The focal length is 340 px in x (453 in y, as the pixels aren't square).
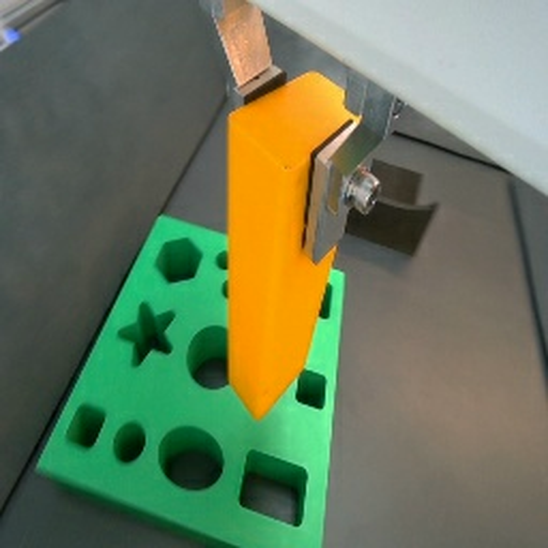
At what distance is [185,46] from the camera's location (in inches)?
22.72

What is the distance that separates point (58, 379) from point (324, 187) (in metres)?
0.340

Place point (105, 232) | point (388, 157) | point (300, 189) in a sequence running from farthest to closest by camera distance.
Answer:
point (388, 157) → point (105, 232) → point (300, 189)

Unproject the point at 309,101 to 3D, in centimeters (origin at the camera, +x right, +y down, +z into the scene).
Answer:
(1.6, -5.0, 12.8)

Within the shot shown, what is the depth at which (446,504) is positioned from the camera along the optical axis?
327mm

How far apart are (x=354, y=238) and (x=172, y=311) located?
0.278 meters

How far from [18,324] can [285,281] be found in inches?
11.85

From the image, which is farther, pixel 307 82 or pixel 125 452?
pixel 125 452

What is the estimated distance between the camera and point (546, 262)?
0.491 metres

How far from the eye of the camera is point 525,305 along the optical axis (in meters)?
0.458

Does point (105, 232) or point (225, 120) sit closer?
point (105, 232)

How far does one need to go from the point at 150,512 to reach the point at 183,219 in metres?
0.302

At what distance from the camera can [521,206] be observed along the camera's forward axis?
55.1 cm

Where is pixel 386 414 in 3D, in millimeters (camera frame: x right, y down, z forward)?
(130, 114, 366)

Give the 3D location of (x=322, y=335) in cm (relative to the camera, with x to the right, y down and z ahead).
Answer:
(5.7, 4.6, 34.9)

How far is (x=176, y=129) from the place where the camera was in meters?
0.536

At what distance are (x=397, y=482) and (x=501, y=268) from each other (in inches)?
12.26

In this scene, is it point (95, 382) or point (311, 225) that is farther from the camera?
point (95, 382)

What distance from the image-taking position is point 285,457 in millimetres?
287

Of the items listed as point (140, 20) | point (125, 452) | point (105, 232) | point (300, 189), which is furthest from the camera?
point (140, 20)

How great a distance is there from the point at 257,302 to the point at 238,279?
0.53 inches

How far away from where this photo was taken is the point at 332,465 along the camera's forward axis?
336mm

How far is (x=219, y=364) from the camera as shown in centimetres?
37.7
